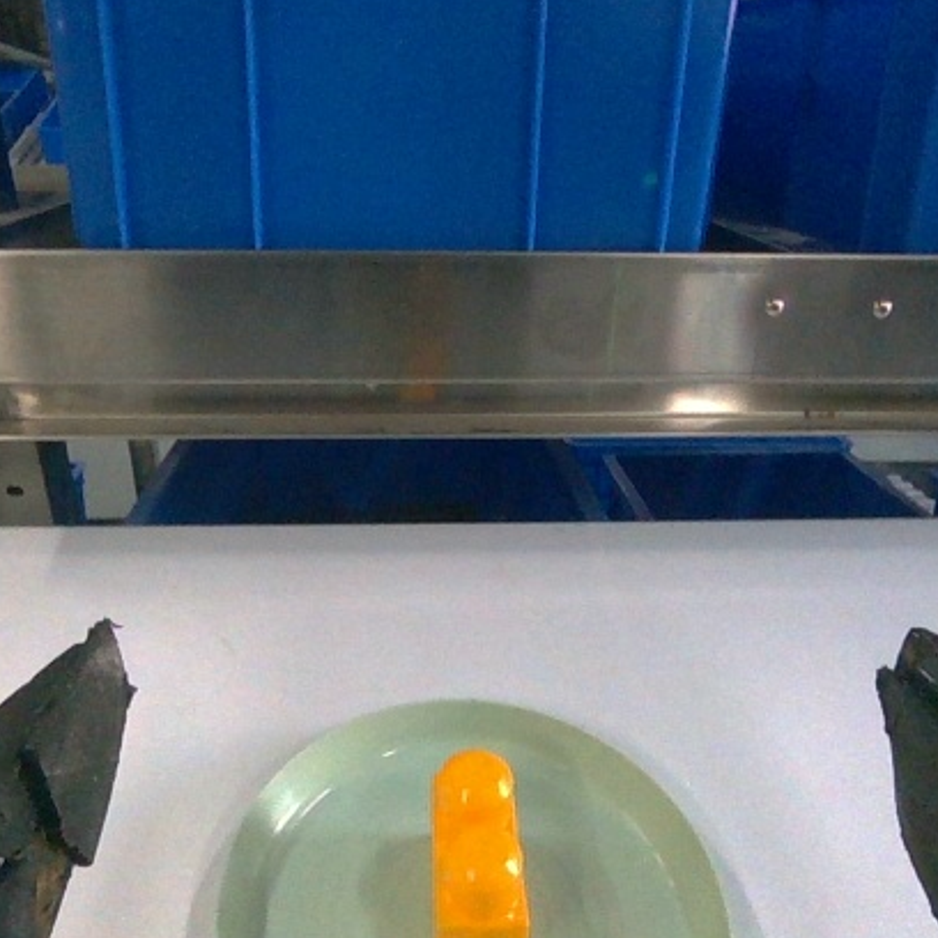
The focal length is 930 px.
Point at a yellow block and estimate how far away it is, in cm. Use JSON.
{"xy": [481, 874], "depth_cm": 29.9}
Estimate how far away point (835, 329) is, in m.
0.483
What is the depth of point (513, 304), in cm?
46.6
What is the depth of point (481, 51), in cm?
42.2
